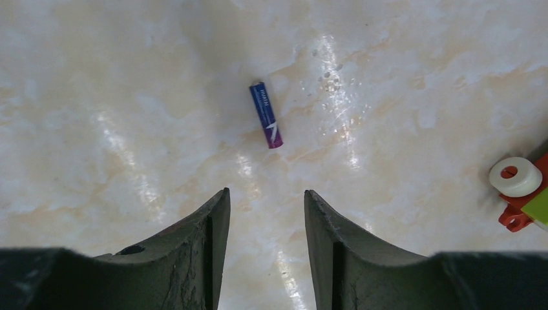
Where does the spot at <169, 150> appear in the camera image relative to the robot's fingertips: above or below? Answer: Above.
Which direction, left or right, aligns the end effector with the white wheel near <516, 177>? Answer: Right.
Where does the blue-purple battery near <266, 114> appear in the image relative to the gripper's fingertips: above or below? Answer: Above.
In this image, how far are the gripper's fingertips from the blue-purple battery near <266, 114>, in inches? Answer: 2.3 in.
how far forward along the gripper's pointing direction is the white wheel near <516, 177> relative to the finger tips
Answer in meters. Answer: 0.032 m.
